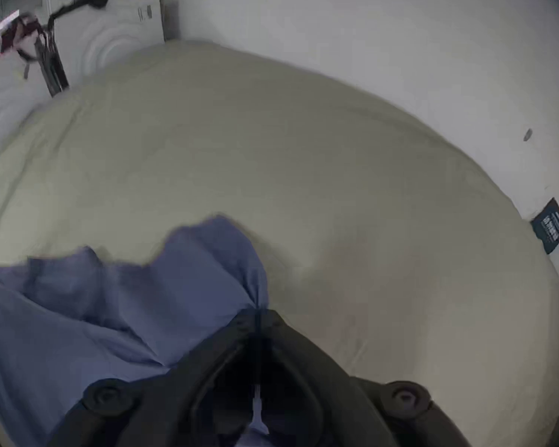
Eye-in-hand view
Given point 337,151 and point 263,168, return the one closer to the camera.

point 263,168

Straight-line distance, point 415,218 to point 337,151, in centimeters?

14.1

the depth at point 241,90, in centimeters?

37.0

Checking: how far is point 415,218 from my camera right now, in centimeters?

24.0

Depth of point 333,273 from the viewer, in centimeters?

18.6

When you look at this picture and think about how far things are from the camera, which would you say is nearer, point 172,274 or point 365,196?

point 172,274

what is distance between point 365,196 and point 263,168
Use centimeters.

12.8

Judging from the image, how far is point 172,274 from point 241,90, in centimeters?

37.9

